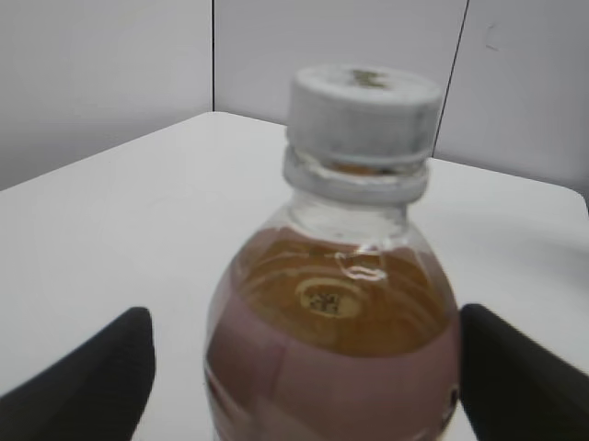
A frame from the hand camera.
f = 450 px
How much is the distance from the point at 53,85 to the point at 256,141?
a: 13.6 centimetres
b: 27.4 centimetres
c: 111.1 centimetres
d: 55.2 centimetres
b: 27.4 centimetres
What's the spatial distance between the point at 45,27 and the point at 71,336?
a: 62.7 centimetres
b: 99.3 centimetres
c: 39.6 centimetres
d: 25.0 centimetres
c: 39.6 centimetres
For this image, determine the depth of the point at 71,336.
a: 31.1 centimetres
b: 81.8 centimetres
c: 50.5 centimetres
a: 31.1 centimetres
What's the distance to the point at 256,141 from the camera position?
a: 543.6 centimetres
b: 137.2 centimetres
c: 68.9 centimetres
d: 273.1 centimetres
c: 68.9 centimetres
How far does the point at 49,293 lie from the point of view of this shot?
a: 34.8 centimetres
b: 21.6 centimetres
c: 56.3 centimetres
a: 34.8 centimetres
Could you work out the distance between the point at 458,197 and the point at 48,227?
a: 45.7 centimetres
b: 94.9 centimetres
c: 197.1 centimetres
d: 409.3 centimetres
a: 45.7 centimetres
distance from camera to the point at 53,85?
a: 56.5 centimetres
b: 97.1 centimetres
a: 56.5 centimetres
